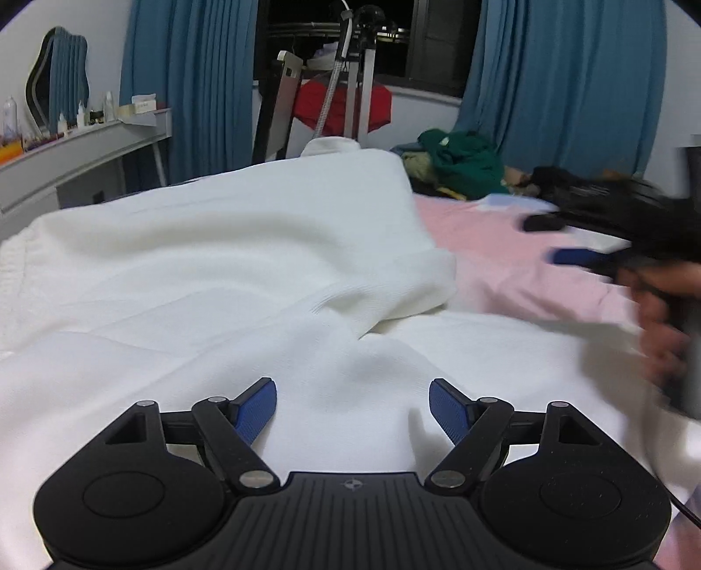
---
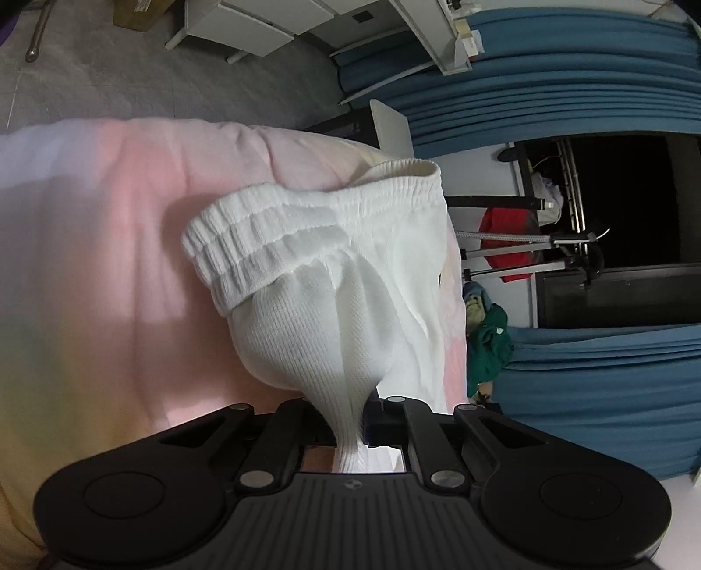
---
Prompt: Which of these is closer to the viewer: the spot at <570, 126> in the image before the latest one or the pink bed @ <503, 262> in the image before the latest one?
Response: the pink bed @ <503, 262> in the image before the latest one

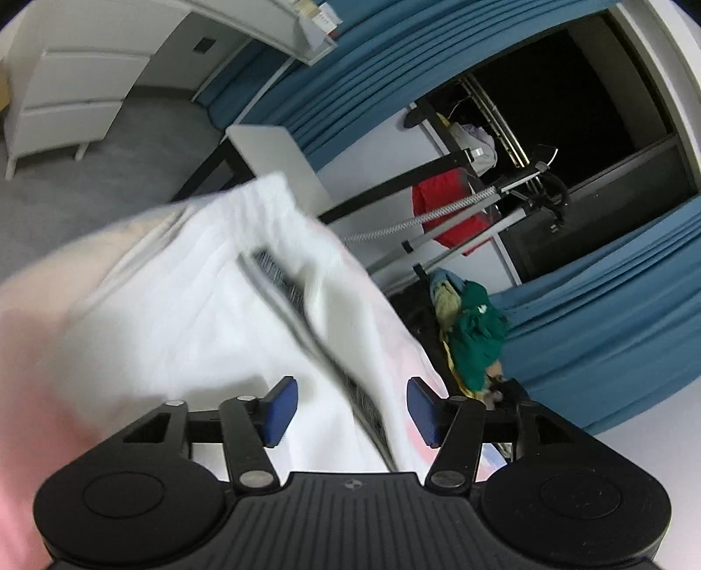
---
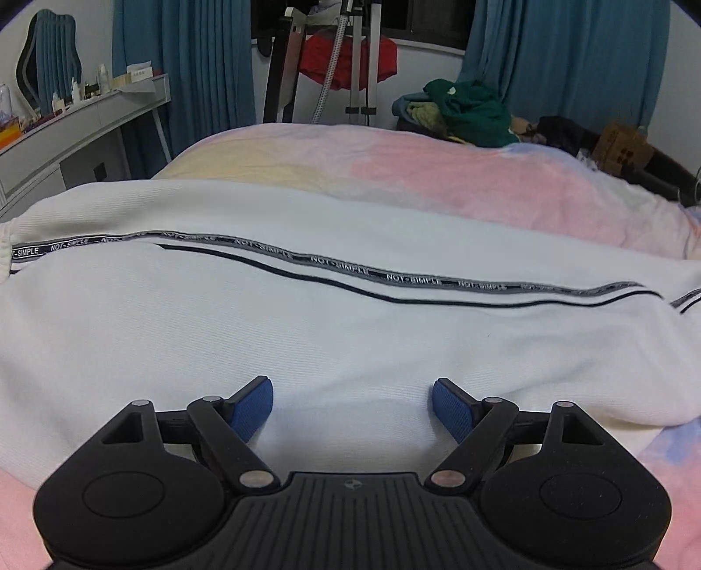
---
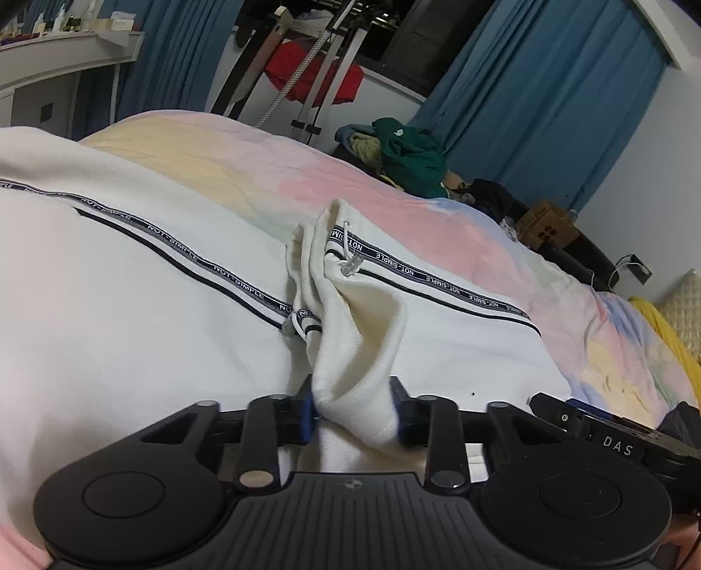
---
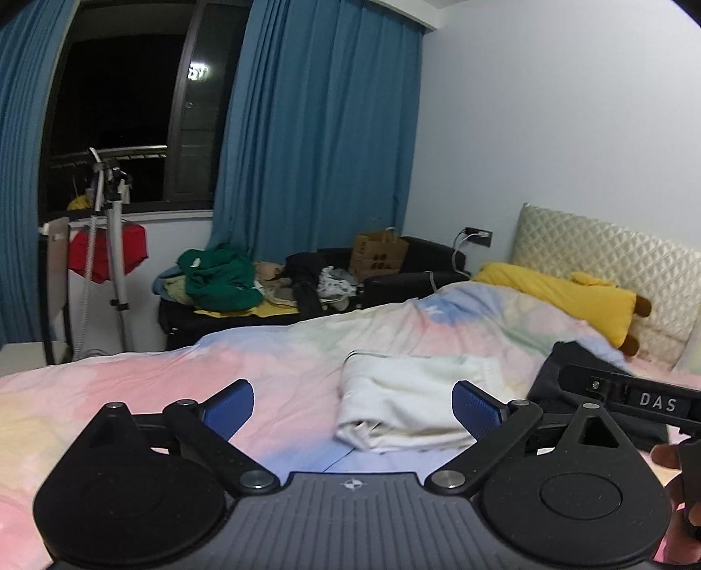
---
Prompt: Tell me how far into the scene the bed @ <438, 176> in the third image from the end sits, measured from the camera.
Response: 0.45 m

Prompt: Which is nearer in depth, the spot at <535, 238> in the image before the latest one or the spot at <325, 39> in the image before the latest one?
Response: the spot at <325, 39> in the image before the latest one

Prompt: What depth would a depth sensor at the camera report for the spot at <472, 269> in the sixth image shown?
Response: 2.26 m

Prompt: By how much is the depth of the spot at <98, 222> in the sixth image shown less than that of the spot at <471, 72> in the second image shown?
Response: 0.26 m

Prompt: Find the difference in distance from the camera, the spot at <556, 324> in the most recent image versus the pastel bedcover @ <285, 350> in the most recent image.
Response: 0.23 m

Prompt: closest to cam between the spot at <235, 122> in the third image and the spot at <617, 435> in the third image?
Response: the spot at <235, 122> in the third image

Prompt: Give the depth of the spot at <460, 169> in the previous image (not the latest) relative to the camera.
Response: 1.82 m

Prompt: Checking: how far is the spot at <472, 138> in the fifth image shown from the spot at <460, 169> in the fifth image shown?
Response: 0.22 m

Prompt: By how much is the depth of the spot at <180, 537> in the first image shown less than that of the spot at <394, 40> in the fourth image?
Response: 1.28 m

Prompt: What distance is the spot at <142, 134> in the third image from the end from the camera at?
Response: 1.44 m

